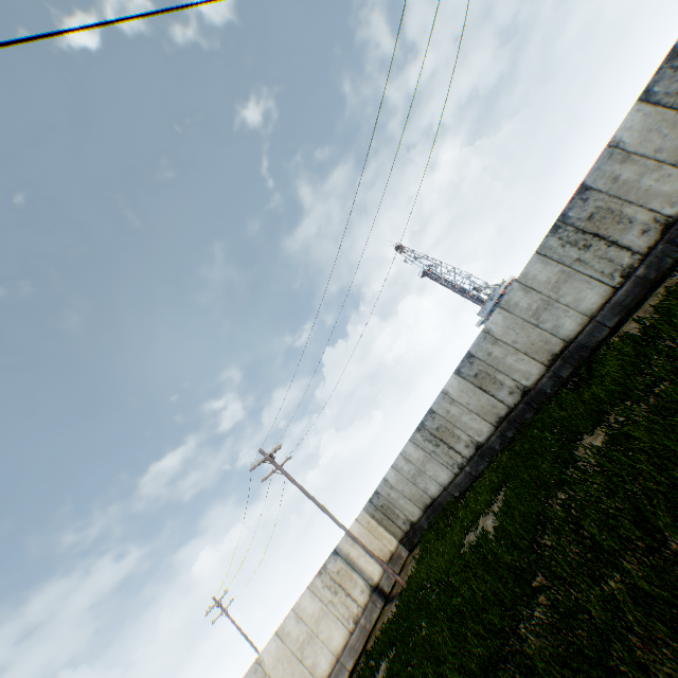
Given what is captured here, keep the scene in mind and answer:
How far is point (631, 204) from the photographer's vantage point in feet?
35.7

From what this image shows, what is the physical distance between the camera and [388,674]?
10.7 metres

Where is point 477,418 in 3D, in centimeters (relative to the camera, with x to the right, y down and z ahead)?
(649, 375, 1591)

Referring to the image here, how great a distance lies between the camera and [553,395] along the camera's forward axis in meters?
13.2

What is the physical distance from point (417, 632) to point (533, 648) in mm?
7243

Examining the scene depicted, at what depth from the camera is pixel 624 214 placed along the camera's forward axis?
11.0 m

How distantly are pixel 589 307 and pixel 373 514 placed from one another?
1695 cm

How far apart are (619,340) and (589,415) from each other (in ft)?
9.45

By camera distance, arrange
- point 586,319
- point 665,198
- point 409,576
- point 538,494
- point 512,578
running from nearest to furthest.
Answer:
point 512,578 → point 538,494 → point 665,198 → point 586,319 → point 409,576

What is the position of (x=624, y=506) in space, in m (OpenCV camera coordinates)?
(4.41, 2.59, 5.23)

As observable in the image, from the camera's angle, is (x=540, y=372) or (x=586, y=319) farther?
(x=540, y=372)

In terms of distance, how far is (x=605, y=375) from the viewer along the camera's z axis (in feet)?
28.9

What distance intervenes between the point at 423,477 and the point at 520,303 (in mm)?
10696

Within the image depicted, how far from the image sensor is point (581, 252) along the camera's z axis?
12.0 m

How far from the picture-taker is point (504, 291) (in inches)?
3004

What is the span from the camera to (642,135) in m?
10.3

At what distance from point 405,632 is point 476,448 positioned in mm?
8019

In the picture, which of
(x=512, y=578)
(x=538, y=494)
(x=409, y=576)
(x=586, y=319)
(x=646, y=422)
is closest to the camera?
(x=646, y=422)

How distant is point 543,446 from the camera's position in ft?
35.6

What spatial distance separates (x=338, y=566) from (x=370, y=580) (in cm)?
191

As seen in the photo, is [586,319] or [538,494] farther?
[586,319]

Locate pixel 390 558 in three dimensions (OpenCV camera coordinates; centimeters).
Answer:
(305, 1305, 2012)

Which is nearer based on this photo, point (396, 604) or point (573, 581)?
point (573, 581)
